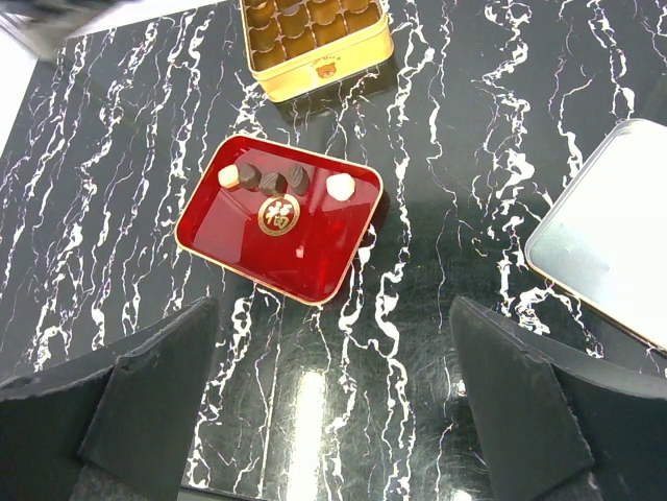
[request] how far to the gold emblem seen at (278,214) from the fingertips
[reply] 36 centimetres, roughly.
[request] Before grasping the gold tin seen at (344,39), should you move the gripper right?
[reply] Yes.
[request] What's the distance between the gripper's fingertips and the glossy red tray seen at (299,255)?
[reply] About 33 centimetres straight-line.
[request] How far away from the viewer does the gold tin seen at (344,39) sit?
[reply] Maybe 48 centimetres.
